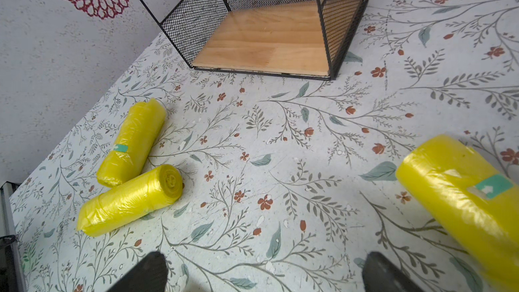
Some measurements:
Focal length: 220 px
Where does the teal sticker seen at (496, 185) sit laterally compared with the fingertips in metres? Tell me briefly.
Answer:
Probably 0.147 m right.
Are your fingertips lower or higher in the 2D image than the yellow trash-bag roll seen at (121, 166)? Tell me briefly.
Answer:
The fingertips are lower in the 2D image.
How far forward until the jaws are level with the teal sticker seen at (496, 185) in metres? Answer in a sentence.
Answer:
The teal sticker seen at (496, 185) is 0.053 m ahead.
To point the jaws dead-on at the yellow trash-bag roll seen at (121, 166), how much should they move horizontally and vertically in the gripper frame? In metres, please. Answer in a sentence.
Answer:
In the tool frame, pointing the fingers straight at the yellow trash-bag roll seen at (121, 166) calls for a shift of 0.208 m left and 0.089 m down.
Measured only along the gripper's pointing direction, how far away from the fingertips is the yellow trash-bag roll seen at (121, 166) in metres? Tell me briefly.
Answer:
0.206 m from the fingertips.
